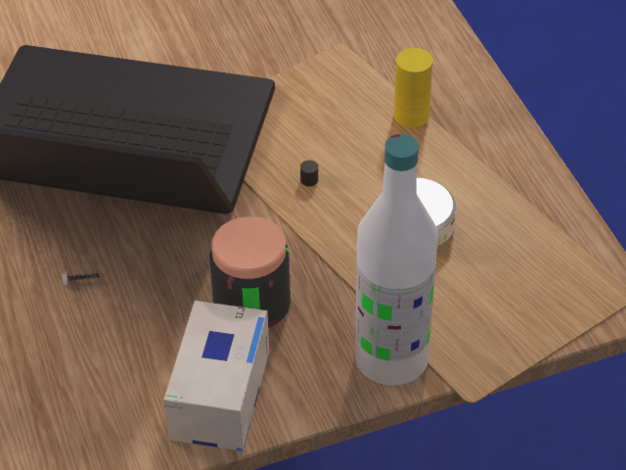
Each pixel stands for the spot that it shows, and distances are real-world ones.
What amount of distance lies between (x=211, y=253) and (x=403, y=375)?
232 mm

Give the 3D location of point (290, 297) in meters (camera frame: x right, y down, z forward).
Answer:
(-0.024, 0.066, 1.649)

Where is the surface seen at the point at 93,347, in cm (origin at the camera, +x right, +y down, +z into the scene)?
(-22.8, 11.6, 160.5)

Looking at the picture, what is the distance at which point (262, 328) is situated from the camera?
5.034ft

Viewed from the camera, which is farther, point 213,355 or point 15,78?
point 15,78

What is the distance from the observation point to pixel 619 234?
261.1 centimetres

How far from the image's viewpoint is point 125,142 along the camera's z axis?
5.871ft

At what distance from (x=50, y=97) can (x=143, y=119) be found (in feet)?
0.399

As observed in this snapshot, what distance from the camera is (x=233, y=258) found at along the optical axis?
1.555m

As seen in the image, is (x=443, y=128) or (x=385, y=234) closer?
(x=385, y=234)

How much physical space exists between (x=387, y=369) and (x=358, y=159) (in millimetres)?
328

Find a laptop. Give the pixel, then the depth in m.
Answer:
[132, 117], 1.817 m

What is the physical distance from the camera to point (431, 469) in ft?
7.526

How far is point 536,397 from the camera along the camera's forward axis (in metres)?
2.382

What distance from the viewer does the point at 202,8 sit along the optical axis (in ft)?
6.487

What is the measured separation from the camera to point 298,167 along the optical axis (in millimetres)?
1777

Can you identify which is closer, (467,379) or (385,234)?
(385,234)

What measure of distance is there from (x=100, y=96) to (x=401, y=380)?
21.43 inches

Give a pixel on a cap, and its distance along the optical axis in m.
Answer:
(309, 173), 1.742 m
